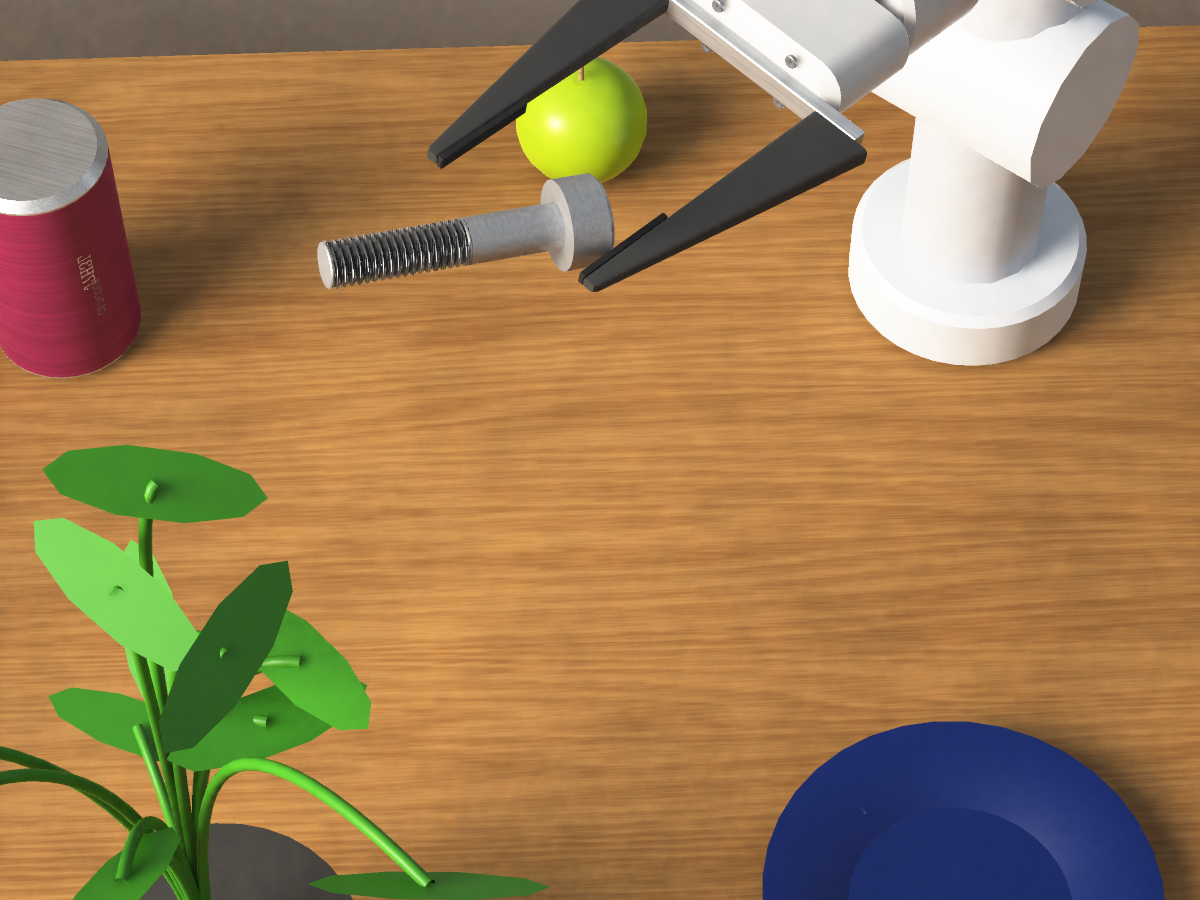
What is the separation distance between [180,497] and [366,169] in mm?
584

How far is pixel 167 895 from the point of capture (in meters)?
1.096

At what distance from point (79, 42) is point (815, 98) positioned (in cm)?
84.8

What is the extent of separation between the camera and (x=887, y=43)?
1.039 meters

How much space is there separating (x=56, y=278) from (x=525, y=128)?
0.236 meters

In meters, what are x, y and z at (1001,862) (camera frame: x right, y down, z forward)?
(0.162, 0.166, 1.210)

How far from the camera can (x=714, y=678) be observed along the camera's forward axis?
1.265 m

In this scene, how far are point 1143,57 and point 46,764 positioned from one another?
0.755m

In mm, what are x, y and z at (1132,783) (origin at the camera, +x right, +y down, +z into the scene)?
(219, 137, 1236)

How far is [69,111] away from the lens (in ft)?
4.230

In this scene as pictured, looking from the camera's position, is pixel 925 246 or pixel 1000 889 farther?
pixel 925 246

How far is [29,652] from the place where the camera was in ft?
4.176

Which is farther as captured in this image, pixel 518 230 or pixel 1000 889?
pixel 1000 889

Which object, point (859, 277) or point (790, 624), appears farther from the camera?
point (859, 277)

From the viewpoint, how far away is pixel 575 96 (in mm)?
1384

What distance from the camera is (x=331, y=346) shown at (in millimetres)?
1369

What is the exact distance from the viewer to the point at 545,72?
39.98 inches
